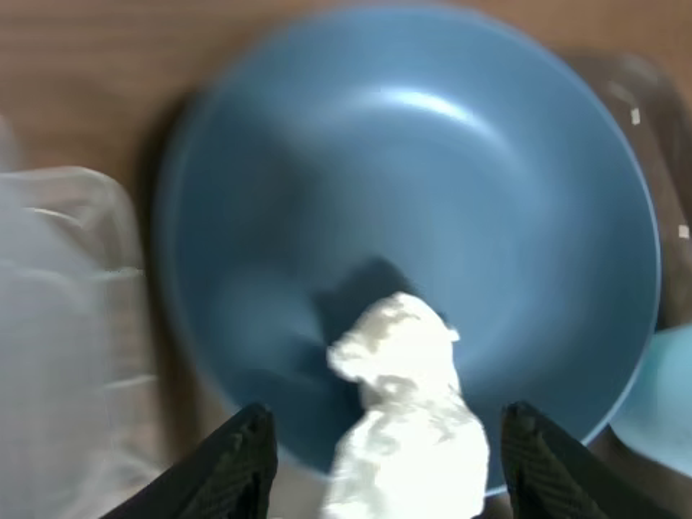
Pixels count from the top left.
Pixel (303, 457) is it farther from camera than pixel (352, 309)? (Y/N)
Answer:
N
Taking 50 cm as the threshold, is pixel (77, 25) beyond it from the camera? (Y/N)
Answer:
N
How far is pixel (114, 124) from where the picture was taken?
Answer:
22.3 cm
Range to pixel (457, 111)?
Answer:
23.0 cm
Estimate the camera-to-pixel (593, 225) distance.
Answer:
20.8 cm
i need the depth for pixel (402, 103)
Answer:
22.9 cm
